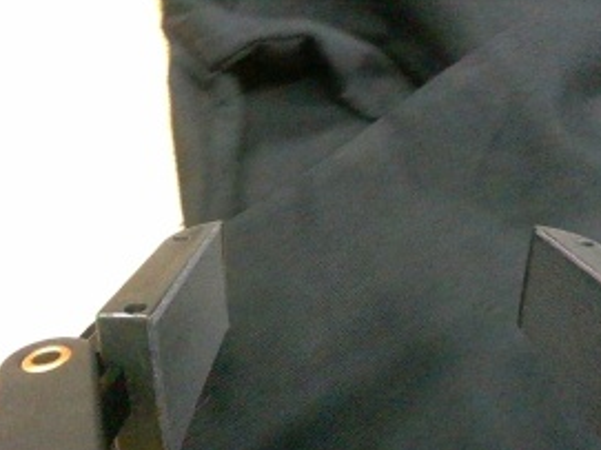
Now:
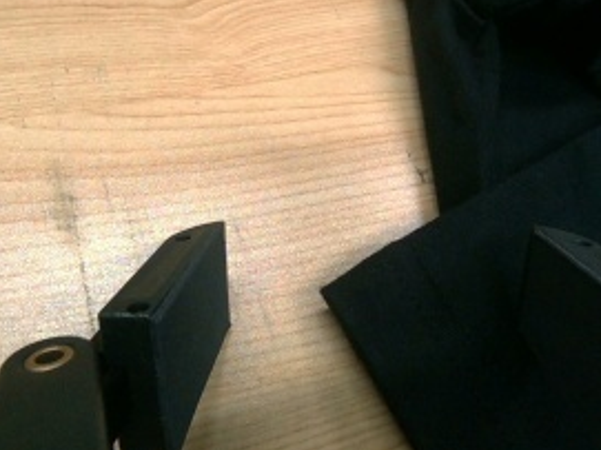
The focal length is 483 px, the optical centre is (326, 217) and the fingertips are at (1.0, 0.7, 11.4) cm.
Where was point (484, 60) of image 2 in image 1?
[222, 109]
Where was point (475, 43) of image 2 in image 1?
[211, 94]
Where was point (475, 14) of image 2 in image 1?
[205, 68]
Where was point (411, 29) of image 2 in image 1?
[169, 87]
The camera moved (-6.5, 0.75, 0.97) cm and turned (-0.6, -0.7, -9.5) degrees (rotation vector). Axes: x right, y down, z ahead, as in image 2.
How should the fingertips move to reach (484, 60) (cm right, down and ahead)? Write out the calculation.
Same point in image 1: (222, 109)
Lens distortion: small
Without the rotation = (222, 109) rotated by (0.6, 0.7, 9.5) degrees = (248, 89)
Parallax in x = 248 − 484 = -236 px
Pixels from centre = 248 − 326 = -78 px
Depth = (focal length × move right − pixels from centre × move ahead) / parallax = (483 × (-6.5) − (-78) × 0.97) / (-236) = (-3139.5 − (-75.66)) / (-236) = -3063.84 / (-236) = 13.0 cm
Right of the camera = (x − centre x) × depth / focal length = (484 − 326) × 13.0 / 483 = 4.3 cm
Down from the camera = (y − centre y) × depth / focal length = (60 − 217) × 13.0 / 483 = -4.2 cm
From the fingertips = (right, down, depth) − fingertips = (4.3, -4.2, 13.0) − (1.0, 0.7, 11.4) = (3.3, -4.9, 1.6) cm
If I closed now, would that point be between the fingertips? no
